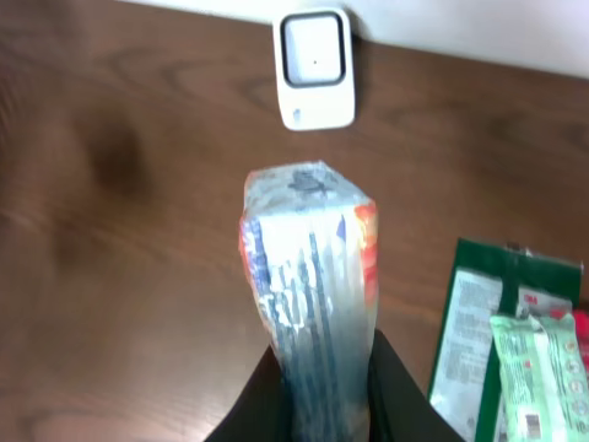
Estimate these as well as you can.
How much is the distance from the spot at (129, 32) to the spot at (17, 144)? (in m)

0.218 metres

How much is the distance from the spot at (19, 36) to the spot at (57, 162)? (in m)

0.219 metres

How much is the distance from the spot at (34, 330) to the spot at (152, 287)? (in m)

0.152 metres

Please determine whether the spot at (19, 36) is closer to the camera than the spot at (311, 146). (yes/no)

no

Please report the distance between the lens and the spot at (57, 162). (in m)

0.549 metres

